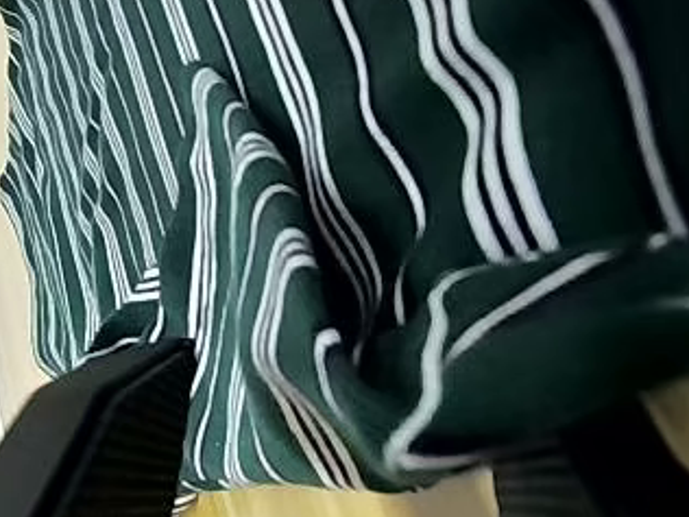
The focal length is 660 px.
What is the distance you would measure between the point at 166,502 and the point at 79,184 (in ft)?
0.656

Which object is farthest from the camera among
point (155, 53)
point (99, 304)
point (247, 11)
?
point (99, 304)

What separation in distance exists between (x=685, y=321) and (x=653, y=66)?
0.029 m

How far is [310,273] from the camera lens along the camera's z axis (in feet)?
0.352

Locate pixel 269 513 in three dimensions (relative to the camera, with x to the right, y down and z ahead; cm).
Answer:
(-2.1, 7.1, 17.8)

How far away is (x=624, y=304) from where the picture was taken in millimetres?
71

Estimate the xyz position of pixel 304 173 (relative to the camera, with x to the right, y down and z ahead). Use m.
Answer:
(-0.007, -0.015, 0.115)

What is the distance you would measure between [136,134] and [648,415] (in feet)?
0.557

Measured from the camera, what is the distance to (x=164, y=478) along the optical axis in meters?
0.084

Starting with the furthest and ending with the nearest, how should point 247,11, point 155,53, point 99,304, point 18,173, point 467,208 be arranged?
point 18,173
point 99,304
point 155,53
point 247,11
point 467,208

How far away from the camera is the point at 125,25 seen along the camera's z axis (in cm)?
19.9

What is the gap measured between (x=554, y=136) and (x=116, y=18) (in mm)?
169

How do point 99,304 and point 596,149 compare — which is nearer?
point 596,149

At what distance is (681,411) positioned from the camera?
7.5 cm

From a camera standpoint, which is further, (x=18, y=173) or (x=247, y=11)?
(x=18, y=173)

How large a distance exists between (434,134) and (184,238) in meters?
0.095

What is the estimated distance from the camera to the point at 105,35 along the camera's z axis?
21.5 cm

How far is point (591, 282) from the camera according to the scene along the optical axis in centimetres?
7.4

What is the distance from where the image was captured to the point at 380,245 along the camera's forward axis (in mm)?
102

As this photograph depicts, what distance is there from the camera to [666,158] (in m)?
0.072

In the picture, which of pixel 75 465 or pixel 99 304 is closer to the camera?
pixel 75 465

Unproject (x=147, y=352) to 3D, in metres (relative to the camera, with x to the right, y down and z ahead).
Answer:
(-0.026, 0.012, 0.084)

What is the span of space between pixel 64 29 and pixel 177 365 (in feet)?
0.700
